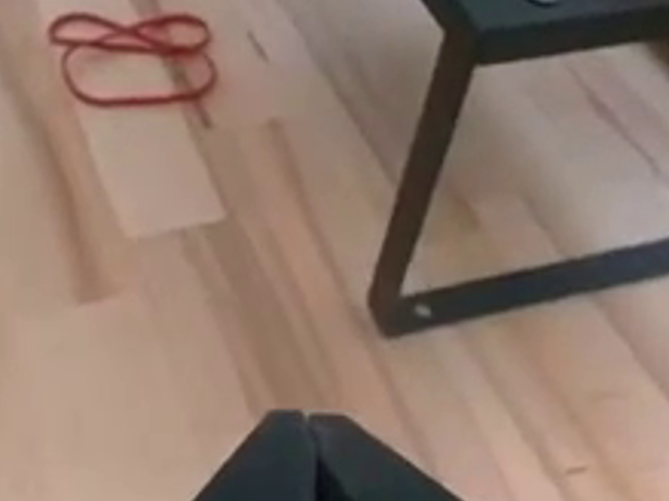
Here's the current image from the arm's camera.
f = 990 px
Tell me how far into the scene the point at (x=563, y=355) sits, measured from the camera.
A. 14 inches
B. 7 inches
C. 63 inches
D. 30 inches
A
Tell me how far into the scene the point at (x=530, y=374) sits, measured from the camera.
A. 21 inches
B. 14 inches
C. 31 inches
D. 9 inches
B
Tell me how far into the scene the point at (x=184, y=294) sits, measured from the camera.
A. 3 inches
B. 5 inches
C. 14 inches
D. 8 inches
C
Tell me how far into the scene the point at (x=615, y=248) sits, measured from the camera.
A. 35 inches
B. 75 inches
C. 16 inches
C
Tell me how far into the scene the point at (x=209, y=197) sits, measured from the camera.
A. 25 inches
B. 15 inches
B
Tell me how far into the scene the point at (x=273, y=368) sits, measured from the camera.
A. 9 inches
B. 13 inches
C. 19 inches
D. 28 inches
B
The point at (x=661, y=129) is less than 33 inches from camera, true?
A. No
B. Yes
B
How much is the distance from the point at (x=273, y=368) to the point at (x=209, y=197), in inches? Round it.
3 inches.
